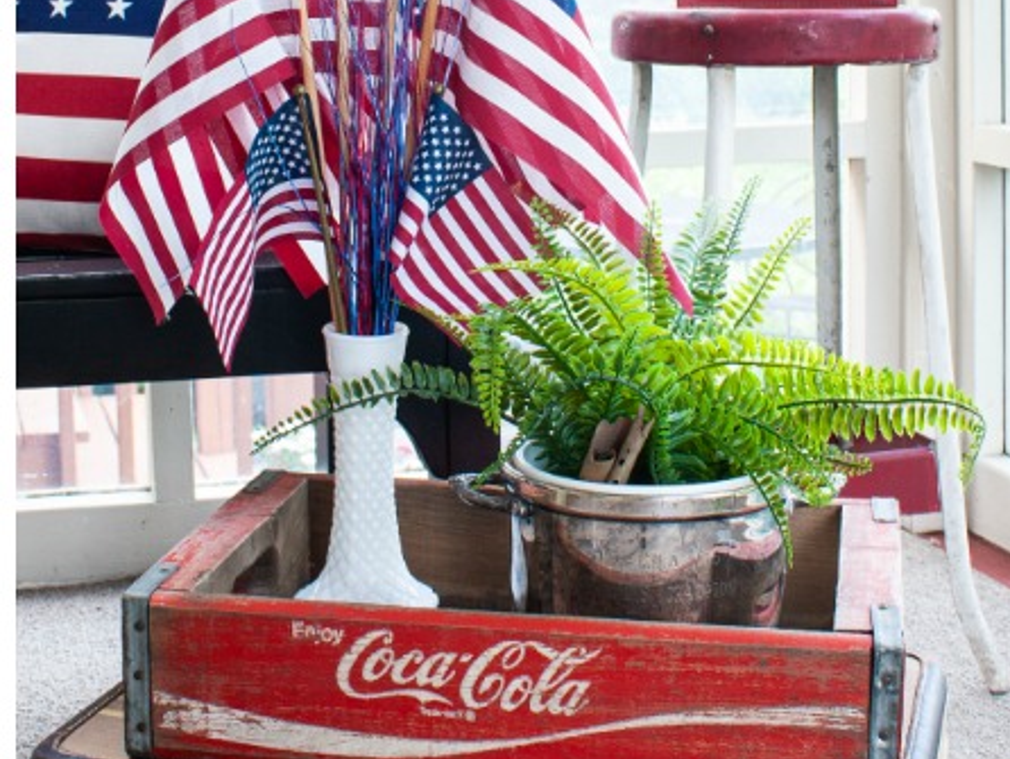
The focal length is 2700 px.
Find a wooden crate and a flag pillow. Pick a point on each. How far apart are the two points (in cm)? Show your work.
Wooden crate: pixel (519, 662), depth ≈ 164.3 cm
Flag pillow: pixel (84, 26), depth ≈ 224.2 cm
Gap in the image plane ≈ 54.4 cm
Depth gap = 224.2 - 164.3 = 59.9 cm
Distance = sqrt(gap in the image plane^2 + depth gap^2) = sqrt(54.4^2 + 59.9^2) = 80.9 cm
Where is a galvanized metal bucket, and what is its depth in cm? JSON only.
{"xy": [642, 549], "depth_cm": 167.6}
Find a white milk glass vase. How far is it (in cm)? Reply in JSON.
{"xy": [365, 485], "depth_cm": 181.8}
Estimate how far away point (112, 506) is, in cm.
279.7
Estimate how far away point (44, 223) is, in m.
2.20
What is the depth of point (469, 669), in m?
1.65
